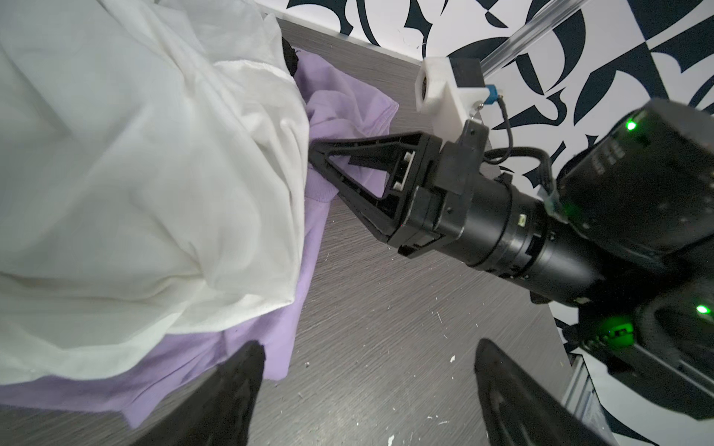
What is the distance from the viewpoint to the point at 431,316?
0.362 m

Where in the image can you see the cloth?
[340, 104]

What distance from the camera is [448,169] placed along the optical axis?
0.446 ft

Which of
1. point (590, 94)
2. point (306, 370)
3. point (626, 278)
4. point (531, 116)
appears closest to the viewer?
point (626, 278)

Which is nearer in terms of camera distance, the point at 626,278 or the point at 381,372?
the point at 626,278

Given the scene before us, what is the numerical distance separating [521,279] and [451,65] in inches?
5.99

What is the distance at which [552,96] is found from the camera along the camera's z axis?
1.918 feet

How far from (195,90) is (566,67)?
0.728 meters

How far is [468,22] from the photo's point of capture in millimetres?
523

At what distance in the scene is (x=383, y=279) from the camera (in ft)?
1.083

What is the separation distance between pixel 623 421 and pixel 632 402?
58mm

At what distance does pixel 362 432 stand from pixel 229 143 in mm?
288

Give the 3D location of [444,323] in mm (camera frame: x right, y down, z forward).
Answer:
(122, 153, 375)

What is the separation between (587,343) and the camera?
0.494ft

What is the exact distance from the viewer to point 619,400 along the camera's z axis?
58.5 cm

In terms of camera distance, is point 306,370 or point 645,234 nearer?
point 645,234

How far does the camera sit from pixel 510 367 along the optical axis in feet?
0.247

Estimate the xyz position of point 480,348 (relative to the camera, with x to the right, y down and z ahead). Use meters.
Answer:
(0.043, 0.046, 0.091)
